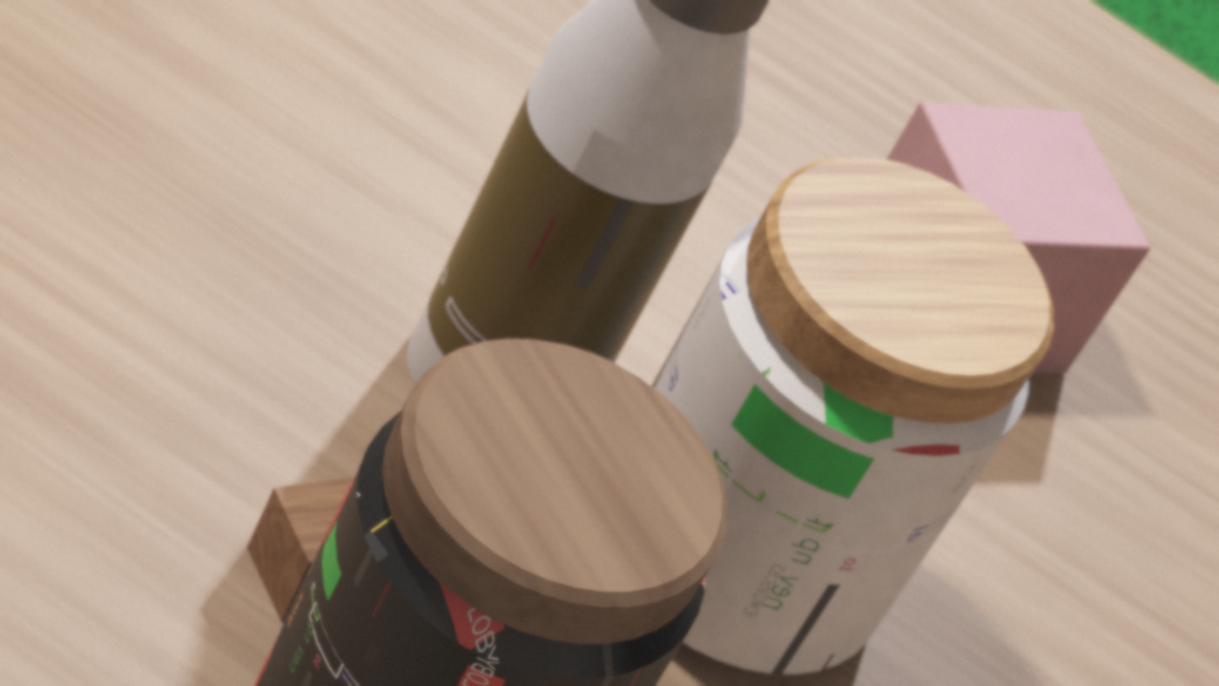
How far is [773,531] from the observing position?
0.698 m

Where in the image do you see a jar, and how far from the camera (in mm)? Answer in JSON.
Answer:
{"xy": [849, 398], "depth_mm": 676}

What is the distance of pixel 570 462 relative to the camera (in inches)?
24.22

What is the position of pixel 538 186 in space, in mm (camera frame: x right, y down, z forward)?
(-15, -34, 708)

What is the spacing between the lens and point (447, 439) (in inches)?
23.92

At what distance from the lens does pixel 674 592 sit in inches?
23.80

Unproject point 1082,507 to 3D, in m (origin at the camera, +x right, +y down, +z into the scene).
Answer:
(0.117, 0.041, 0.815)

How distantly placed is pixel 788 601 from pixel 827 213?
8.6cm

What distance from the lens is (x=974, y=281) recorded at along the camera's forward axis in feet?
2.274

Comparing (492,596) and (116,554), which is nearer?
(492,596)

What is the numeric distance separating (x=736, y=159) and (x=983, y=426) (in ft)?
0.613

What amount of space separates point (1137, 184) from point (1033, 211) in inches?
4.60

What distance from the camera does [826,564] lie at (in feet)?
2.307

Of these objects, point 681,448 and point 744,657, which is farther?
point 744,657

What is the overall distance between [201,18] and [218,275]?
0.291ft

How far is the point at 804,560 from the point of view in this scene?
702 mm

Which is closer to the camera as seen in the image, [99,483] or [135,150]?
[99,483]

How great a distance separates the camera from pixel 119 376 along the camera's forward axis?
28.62 inches
